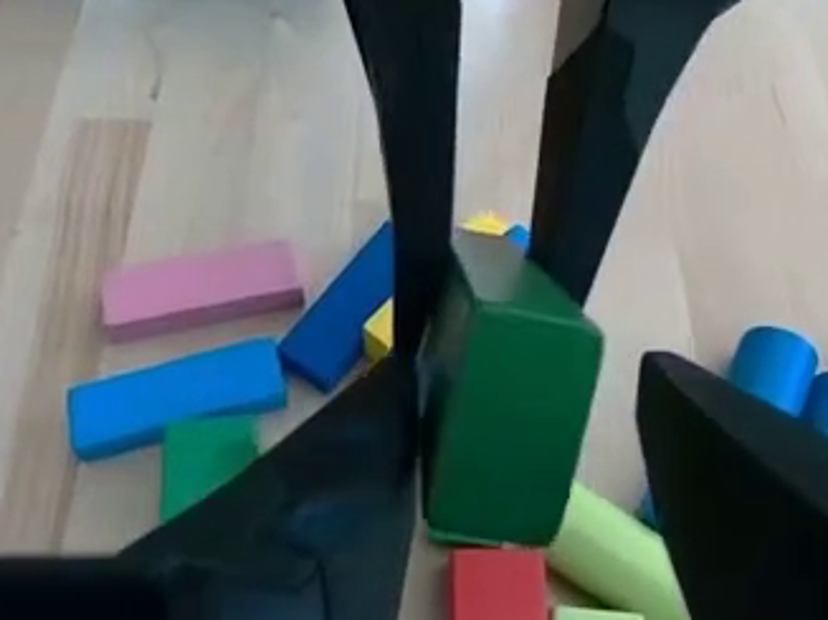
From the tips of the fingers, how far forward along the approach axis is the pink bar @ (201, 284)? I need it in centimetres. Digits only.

20.4

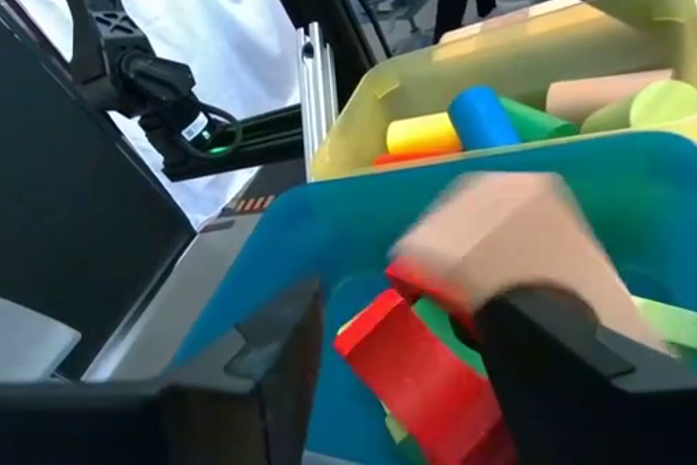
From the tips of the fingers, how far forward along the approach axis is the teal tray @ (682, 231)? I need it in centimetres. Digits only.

4.9

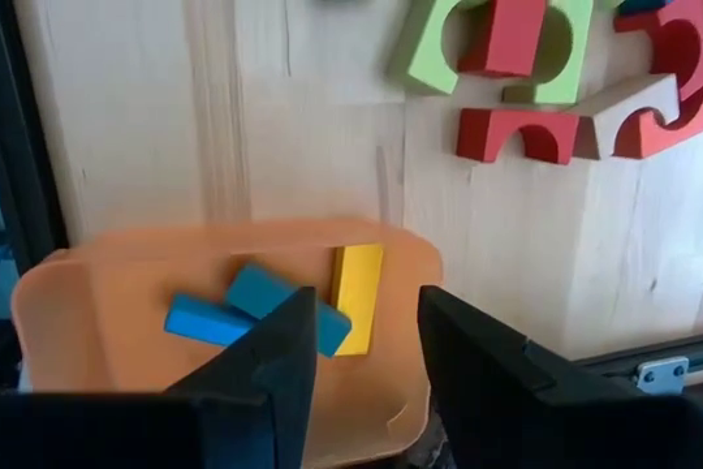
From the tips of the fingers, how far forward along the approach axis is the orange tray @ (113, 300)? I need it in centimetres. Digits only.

11.4

